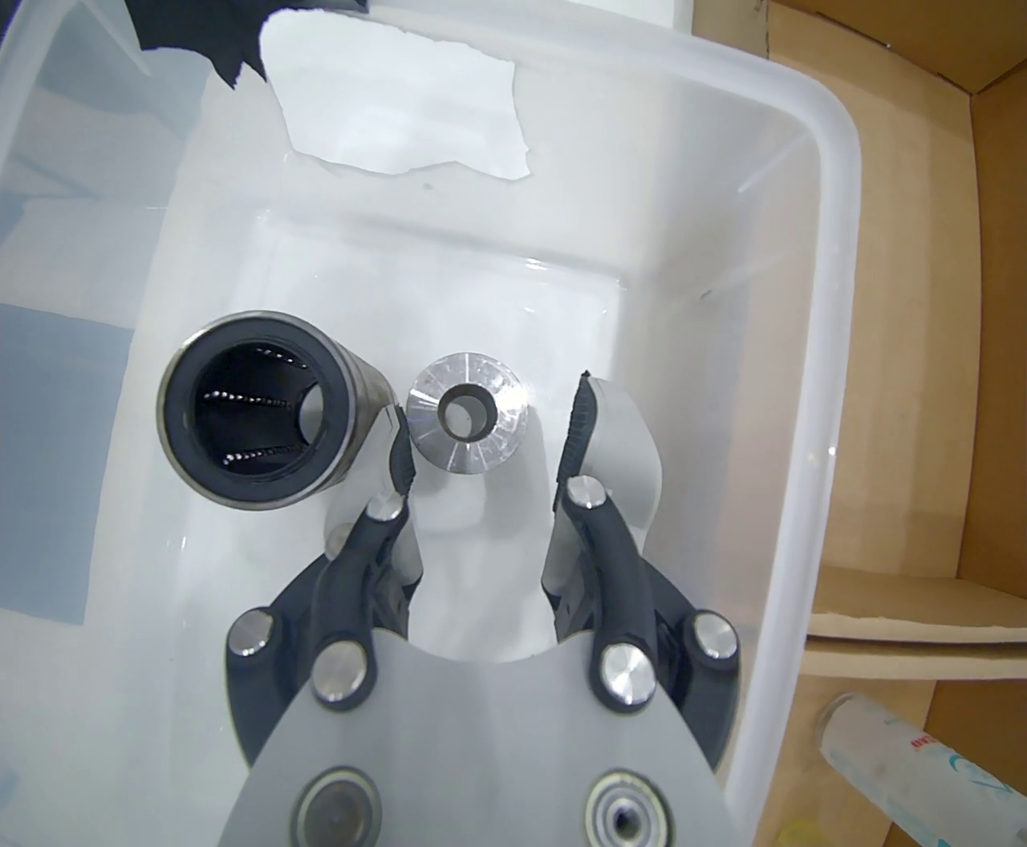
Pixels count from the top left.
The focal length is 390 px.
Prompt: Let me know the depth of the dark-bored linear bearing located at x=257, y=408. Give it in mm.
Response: About 125 mm.

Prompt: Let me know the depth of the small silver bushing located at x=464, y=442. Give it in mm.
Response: About 119 mm.

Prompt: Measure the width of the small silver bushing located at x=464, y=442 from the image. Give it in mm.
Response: About 38 mm.

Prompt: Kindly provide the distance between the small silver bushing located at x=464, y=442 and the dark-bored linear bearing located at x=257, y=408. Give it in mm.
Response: About 70 mm.

